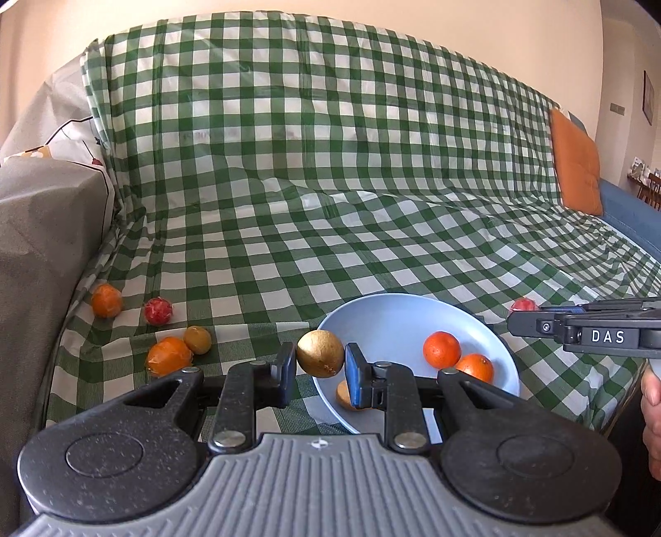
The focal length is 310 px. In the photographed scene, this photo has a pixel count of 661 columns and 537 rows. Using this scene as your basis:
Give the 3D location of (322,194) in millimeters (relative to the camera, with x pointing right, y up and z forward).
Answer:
(0, 148, 553)

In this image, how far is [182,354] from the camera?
23.4 centimetres

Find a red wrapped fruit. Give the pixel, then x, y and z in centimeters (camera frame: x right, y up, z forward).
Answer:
(158, 311), at (-16.5, -3.6, 27.7)

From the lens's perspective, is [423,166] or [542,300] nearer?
[542,300]

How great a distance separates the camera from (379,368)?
10.8 centimetres

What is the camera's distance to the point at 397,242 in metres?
0.491

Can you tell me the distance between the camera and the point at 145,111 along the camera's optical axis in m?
0.440

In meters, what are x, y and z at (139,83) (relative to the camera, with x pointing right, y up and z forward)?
(-0.343, 0.361, 0.419)

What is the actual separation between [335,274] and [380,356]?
5.91 inches

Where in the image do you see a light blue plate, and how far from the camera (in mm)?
[393, 314], 326 mm

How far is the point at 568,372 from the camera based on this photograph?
26.0 centimetres

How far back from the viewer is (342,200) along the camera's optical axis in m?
0.560

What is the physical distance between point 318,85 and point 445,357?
0.557 meters

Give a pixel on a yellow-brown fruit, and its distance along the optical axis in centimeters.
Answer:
(197, 340), 25.7 centimeters

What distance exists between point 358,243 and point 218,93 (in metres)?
0.391

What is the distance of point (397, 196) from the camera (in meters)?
0.588

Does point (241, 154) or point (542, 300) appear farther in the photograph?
point (241, 154)

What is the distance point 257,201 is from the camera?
532 mm

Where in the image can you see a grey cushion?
(41,248)

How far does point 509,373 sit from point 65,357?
0.412 meters

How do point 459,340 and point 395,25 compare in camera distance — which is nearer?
point 459,340

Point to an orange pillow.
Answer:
[576,165]
